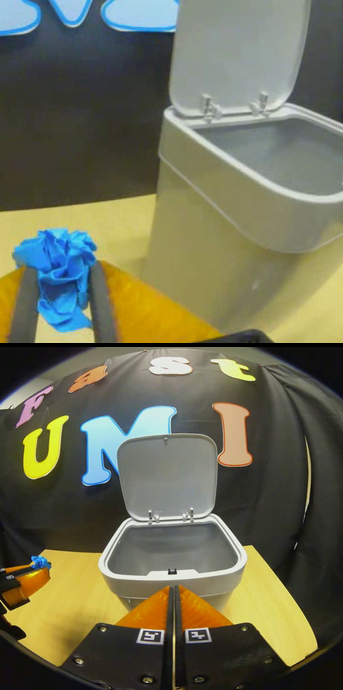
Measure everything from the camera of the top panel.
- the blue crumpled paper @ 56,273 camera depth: 13.0 centimetres.
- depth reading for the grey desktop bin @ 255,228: 22.3 centimetres.
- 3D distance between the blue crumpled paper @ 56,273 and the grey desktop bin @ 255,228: 14.2 centimetres.
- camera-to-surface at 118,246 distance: 55.4 centimetres.
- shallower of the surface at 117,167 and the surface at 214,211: The surface at 214,211.
